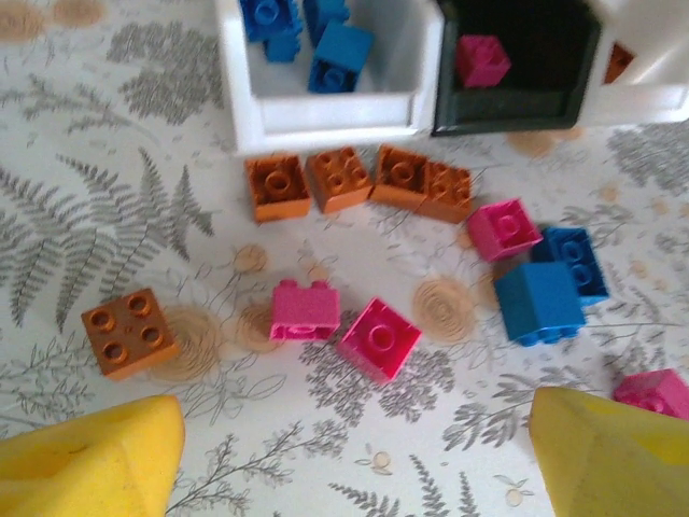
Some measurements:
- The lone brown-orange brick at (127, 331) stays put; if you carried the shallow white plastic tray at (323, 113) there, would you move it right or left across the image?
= left
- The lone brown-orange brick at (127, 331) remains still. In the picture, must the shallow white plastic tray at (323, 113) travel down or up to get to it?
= down
